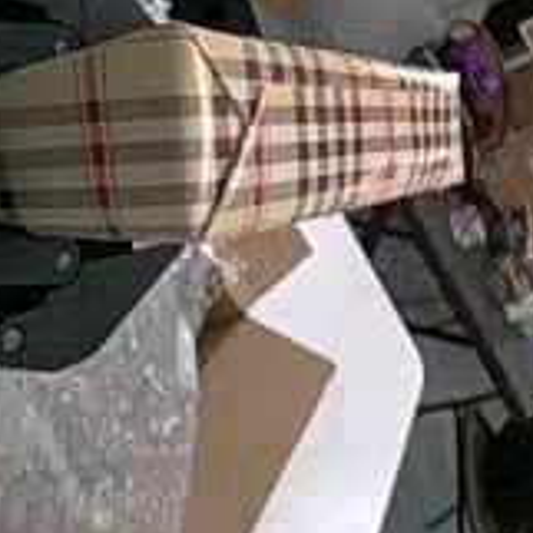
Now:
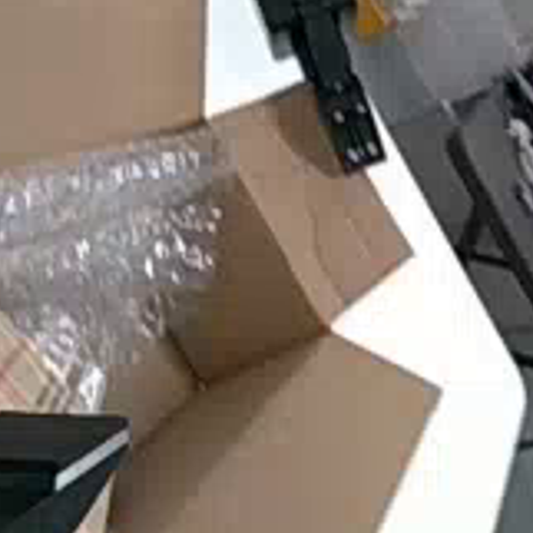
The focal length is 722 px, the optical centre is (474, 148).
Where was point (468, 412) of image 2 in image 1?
[364, 386]
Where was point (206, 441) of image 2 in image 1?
hidden
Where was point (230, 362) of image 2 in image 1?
hidden
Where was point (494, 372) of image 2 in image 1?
[394, 355]
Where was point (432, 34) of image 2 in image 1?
[349, 4]
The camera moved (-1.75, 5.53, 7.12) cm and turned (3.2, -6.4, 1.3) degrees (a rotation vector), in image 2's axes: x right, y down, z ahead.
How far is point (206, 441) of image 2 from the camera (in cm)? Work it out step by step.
Same point in image 1: hidden, so can't triangulate
Depth: about 33.2 cm
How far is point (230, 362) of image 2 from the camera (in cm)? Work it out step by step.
Same point in image 1: hidden, so can't triangulate
Depth: about 41.7 cm
